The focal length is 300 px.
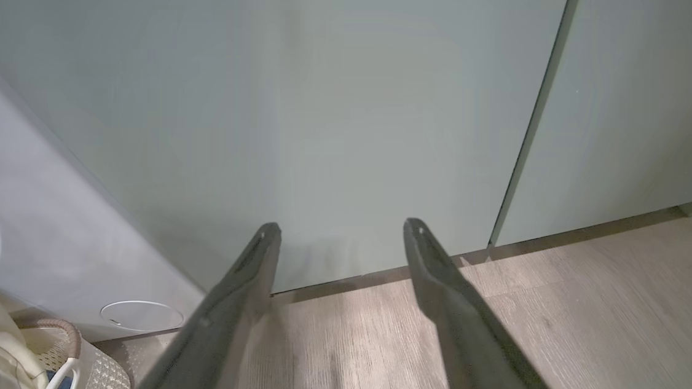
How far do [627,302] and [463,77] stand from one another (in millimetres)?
478

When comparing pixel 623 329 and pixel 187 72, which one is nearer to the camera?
pixel 187 72

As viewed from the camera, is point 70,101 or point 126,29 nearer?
point 126,29

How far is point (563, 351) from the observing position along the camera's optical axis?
42.4 centimetres

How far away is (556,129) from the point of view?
310 millimetres

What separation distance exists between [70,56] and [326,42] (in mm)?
171

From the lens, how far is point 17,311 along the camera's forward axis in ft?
1.266

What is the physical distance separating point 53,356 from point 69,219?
0.275m

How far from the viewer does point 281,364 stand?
0.458m

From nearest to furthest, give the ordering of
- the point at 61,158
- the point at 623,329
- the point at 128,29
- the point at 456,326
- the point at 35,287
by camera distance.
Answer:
the point at 456,326 < the point at 128,29 < the point at 61,158 < the point at 35,287 < the point at 623,329

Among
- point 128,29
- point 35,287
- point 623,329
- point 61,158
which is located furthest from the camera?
point 623,329

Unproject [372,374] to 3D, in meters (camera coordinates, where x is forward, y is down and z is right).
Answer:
(0.434, 0.261, 0.038)

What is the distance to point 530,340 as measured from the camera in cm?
44.1

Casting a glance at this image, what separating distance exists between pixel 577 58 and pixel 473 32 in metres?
0.109

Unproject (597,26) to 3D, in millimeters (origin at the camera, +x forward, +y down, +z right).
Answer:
(237, -138, 206)

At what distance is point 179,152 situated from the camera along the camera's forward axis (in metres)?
0.253

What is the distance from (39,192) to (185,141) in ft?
0.494

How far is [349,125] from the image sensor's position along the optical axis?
0.869 ft

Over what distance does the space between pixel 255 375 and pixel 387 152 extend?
0.395 meters

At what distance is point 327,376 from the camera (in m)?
0.439

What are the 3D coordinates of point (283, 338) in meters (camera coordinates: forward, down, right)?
(0.485, 0.233, -0.102)

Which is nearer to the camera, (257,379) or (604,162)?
(604,162)

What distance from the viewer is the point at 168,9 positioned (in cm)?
18.1
